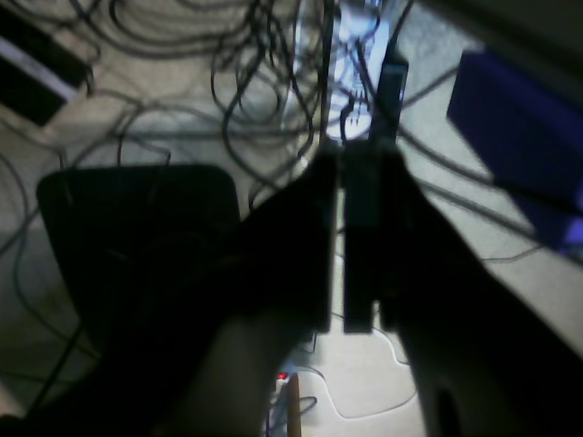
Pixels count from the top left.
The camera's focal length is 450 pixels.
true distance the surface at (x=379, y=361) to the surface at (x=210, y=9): 94.1cm
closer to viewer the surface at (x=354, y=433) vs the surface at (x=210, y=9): The surface at (x=210, y=9)
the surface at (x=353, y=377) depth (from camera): 121.6cm
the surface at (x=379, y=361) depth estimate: 118.6cm
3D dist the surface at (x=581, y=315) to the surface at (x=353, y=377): 64.4cm
